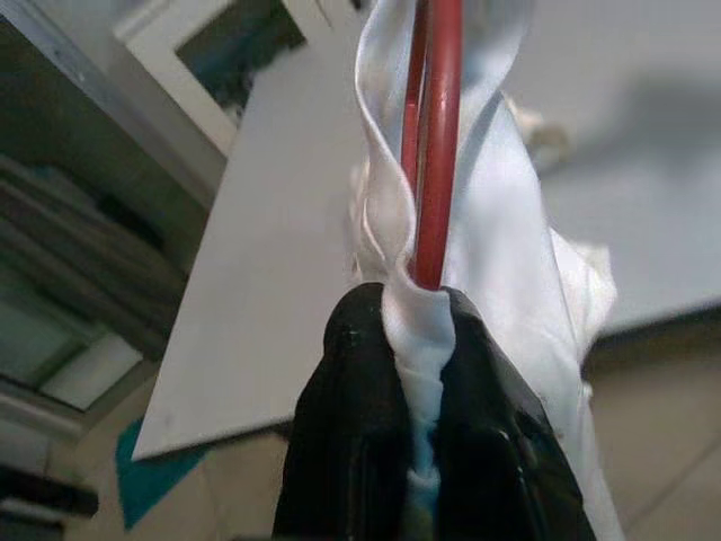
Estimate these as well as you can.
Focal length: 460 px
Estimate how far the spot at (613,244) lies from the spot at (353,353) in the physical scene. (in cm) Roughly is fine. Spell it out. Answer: Twenty-six centimetres
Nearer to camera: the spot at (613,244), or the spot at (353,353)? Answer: The spot at (353,353)
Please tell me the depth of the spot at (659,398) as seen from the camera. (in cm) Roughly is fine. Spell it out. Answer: Eighty-eight centimetres
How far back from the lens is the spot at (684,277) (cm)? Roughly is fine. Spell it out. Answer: Twenty-four centimetres
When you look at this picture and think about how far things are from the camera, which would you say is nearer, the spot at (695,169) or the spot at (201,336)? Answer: The spot at (695,169)
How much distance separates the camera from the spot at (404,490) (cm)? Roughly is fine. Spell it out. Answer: Six centimetres
